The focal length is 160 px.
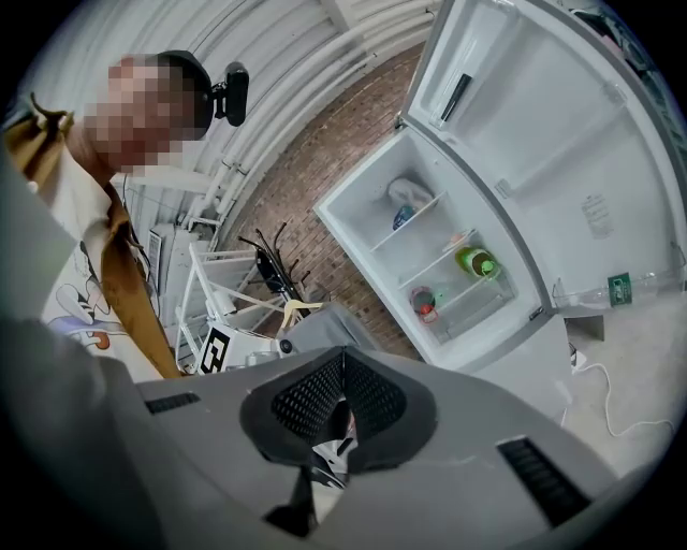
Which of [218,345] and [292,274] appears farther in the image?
[292,274]

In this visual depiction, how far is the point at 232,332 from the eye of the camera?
13.8 cm

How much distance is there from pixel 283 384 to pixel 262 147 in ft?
5.29

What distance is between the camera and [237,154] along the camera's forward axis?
3.322 feet

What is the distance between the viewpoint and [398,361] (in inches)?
3.31

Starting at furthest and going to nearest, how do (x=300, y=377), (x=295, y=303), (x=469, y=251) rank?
(x=295, y=303), (x=469, y=251), (x=300, y=377)

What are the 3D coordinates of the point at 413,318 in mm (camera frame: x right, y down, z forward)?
(272, 180, 590)

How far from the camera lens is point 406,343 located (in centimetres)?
109.5

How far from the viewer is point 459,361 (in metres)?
0.48

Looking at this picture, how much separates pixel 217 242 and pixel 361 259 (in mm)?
2154

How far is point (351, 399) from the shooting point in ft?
0.31

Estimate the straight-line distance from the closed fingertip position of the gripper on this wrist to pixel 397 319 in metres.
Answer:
0.50

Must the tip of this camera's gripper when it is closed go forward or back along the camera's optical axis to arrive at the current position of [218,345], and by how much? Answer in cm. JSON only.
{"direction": "forward", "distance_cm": 2.8}

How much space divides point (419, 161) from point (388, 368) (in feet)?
2.46

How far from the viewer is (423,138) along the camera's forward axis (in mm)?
403

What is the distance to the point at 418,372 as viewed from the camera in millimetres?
70

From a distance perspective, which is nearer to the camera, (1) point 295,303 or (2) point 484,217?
(2) point 484,217

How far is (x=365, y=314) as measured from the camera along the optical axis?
1191 mm

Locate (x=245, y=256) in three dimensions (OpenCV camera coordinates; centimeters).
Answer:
(-97.5, -16.1, 145.4)

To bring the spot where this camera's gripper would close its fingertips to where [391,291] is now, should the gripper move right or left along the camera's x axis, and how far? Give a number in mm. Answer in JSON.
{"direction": "right", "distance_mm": 178}

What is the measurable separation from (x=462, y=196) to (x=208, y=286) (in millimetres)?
1363

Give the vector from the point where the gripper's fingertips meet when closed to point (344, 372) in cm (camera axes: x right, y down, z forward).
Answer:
(0.7, 1.7, -0.3)

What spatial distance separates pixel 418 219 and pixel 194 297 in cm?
184.7

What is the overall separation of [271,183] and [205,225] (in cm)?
109.2

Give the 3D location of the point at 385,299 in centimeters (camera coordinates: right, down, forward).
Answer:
(14.6, 9.3, 55.1)

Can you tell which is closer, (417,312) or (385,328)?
(417,312)

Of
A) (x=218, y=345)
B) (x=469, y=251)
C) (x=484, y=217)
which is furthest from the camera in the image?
(x=469, y=251)
